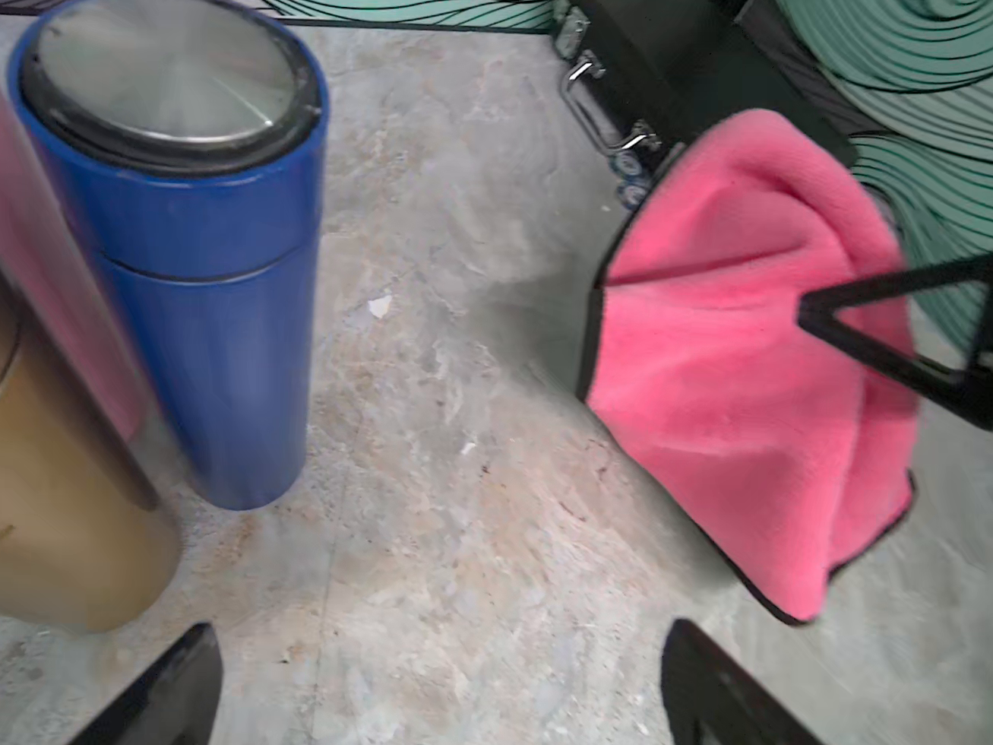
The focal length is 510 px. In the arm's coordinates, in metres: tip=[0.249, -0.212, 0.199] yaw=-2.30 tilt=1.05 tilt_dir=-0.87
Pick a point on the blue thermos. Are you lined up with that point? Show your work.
Blue thermos: at (203, 277)
Spot straight below the gripper: (347, 673)
Error right in the image ≈ -0.058 m
Error up in the image ≈ 0.070 m
Image right, in the arm's axes = (cos(yaw), sin(yaw)) = (cos(-2.30), sin(-2.30)) = (-0.666, -0.746)
Image up, in the arm's axes = (-sin(yaw), cos(yaw)) = (0.746, -0.666)
Move = error right · image right + error up · image up = -0.058 · (-0.666, -0.746) + 0.070 · (0.746, -0.666) = (0.091, -0.003) m
New position = tip + move = (0.249, -0.212) + (0.091, -0.003) = (0.340, -0.215) m
Length of the move = √(0.091² + (-0.003)²) = 0.091 m
Lined up (within 0.02 m)? 0.091 ≥ 0.02, so no
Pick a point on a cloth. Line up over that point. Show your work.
Cloth: at (739, 370)
Spot straight below the gripper: (347, 673)
Error right in the image ≈ 0.190 m
Error up in the image ≈ 0.130 m
Image right, in the arm's axes = (cos(yaw), sin(yaw)) = (cos(-2.30), sin(-2.30)) = (-0.666, -0.746)
Image up, in the arm's axes = (-sin(yaw), cos(yaw)) = (0.746, -0.666)
Move = error right · image right + error up · image up = 0.190 · (-0.666, -0.746) + 0.130 · (0.746, -0.666) = (-0.030, -0.228) m
New position = tip + move = (0.249, -0.212) + (-0.030, -0.228) = (0.219, -0.440) m
Length of the move = √((-0.030)² + (-0.228)²) = 0.230 m
Lined up before moving (within 0.02 m)? 0.230 ≥ 0.02, so no
